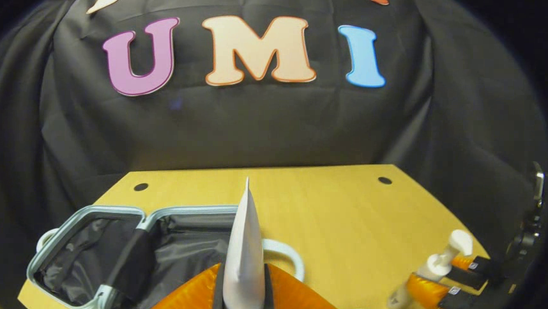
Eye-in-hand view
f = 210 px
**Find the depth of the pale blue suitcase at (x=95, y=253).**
9.2 in

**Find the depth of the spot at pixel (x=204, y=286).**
3.3 in

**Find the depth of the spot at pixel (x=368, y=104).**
26.4 in

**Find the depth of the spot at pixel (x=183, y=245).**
12.9 in

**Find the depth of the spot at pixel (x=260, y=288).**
3.2 in

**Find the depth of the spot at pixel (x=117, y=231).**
12.0 in

